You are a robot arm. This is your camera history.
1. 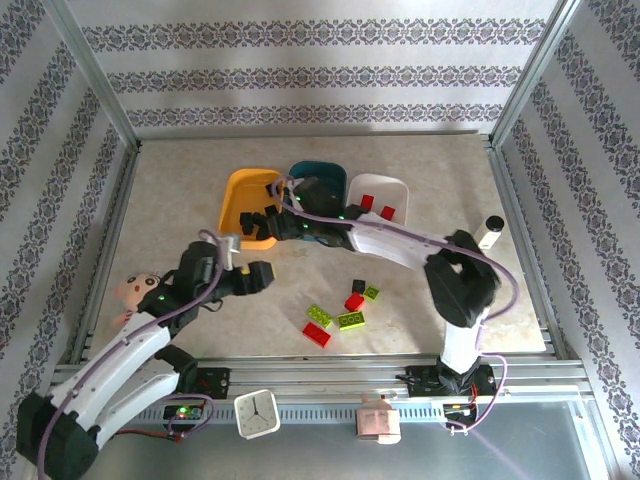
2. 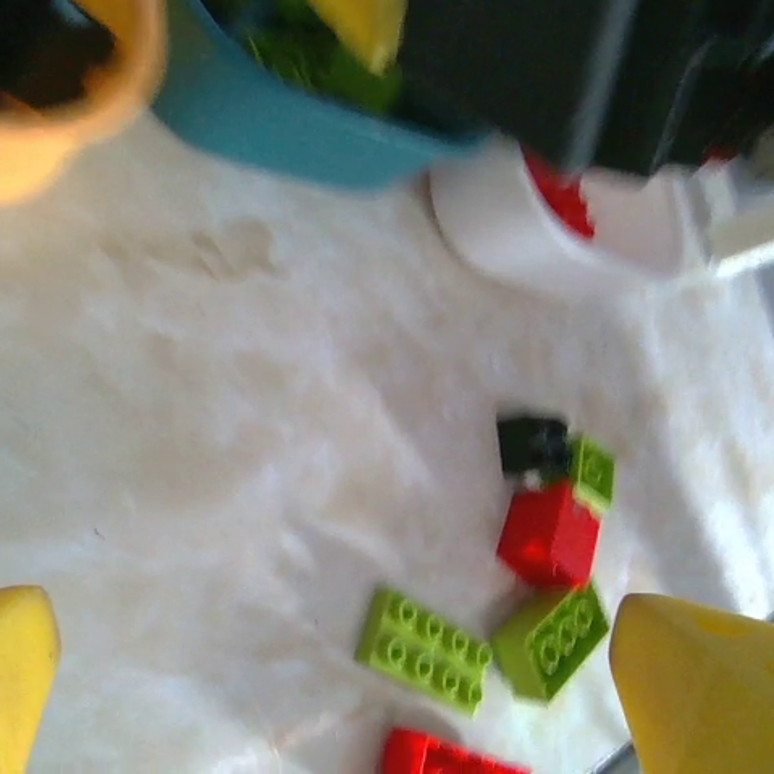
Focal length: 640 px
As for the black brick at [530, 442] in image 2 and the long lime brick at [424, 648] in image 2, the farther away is the black brick.
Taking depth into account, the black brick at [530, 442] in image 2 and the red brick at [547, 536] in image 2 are 4.8 cm apart.
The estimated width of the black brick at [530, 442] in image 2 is 3.8 cm.
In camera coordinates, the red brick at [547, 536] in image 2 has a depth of 29.9 cm.
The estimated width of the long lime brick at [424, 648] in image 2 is 2.8 cm.
